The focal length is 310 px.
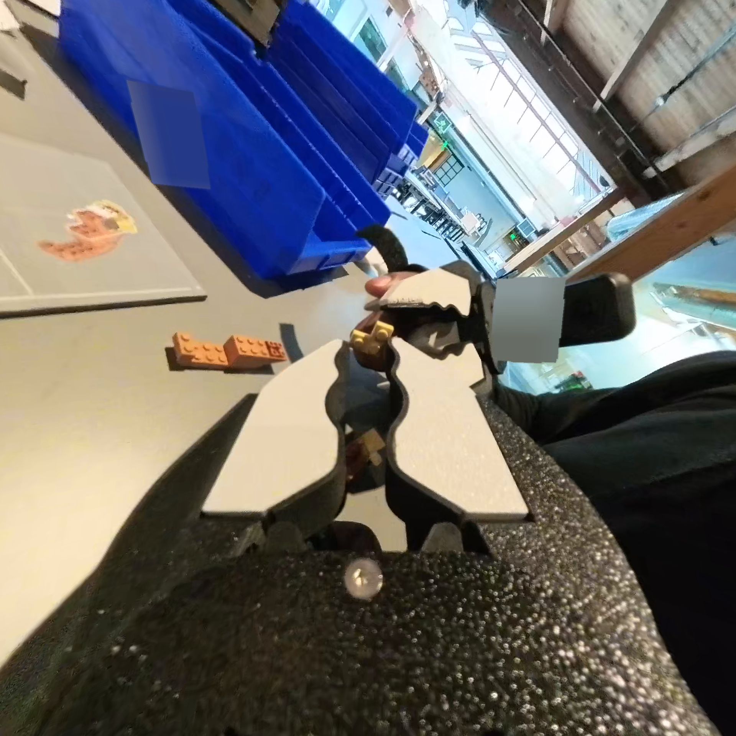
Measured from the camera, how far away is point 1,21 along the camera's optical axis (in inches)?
9.19

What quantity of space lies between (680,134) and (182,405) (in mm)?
6290

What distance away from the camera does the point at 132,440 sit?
0.147 metres

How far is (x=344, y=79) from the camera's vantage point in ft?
1.778

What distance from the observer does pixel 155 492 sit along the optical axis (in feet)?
0.217

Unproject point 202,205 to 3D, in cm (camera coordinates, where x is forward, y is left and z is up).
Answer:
(28.6, 15.3, 15.1)

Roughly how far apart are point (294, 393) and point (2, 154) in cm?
24.2

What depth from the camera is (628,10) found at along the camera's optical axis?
337.4 cm

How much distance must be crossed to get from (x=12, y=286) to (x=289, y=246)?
17.2 centimetres

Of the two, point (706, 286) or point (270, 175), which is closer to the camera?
point (270, 175)

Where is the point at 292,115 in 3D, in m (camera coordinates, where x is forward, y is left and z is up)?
(0.414, 0.101, 0.338)

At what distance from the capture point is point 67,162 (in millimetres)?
207

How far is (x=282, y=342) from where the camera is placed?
26.7 centimetres

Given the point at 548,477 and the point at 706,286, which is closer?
the point at 548,477

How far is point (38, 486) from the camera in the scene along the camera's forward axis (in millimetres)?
117

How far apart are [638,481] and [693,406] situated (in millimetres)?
101

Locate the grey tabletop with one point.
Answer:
(79, 418)

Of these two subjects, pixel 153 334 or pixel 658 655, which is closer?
pixel 658 655
